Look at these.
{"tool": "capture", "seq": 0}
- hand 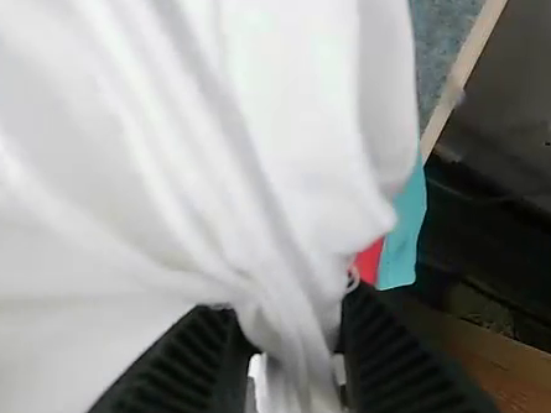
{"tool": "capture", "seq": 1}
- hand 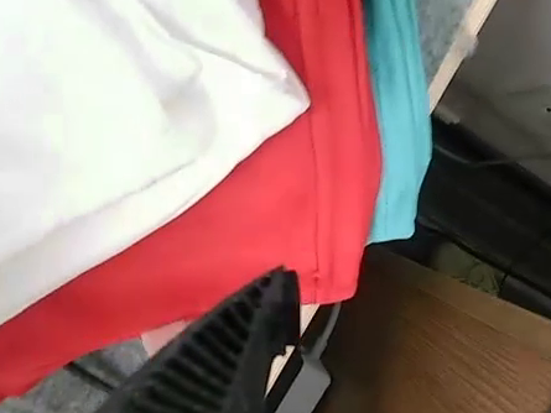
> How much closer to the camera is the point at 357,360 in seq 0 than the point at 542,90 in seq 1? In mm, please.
593 mm
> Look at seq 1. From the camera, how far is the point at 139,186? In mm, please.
Roughly 176 mm
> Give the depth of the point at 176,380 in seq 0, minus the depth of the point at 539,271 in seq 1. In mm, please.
-968 mm
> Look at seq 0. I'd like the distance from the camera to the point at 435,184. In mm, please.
Roughly 1031 mm
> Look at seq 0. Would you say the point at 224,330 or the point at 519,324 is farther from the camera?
The point at 519,324
